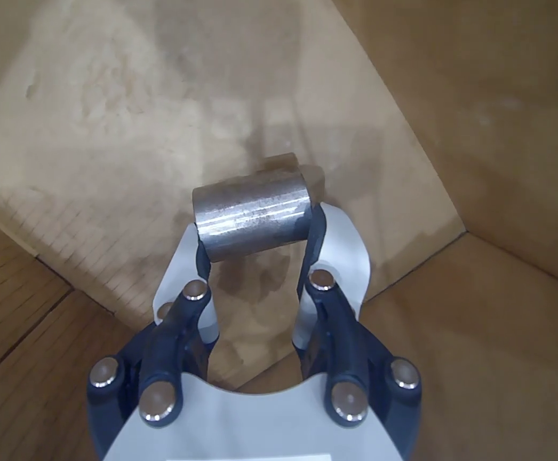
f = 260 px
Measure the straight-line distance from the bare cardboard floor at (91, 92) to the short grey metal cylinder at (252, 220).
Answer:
Close to 10.5 centimetres.
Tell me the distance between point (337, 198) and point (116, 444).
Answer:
Around 13.6 centimetres, point to point.
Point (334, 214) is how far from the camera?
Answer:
About 10.8 centimetres.
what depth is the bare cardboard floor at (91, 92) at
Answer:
11.7 centimetres.
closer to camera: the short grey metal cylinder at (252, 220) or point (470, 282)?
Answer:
The short grey metal cylinder at (252, 220) is in front.
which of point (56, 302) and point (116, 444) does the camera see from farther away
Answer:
Point (56, 302) is farther.
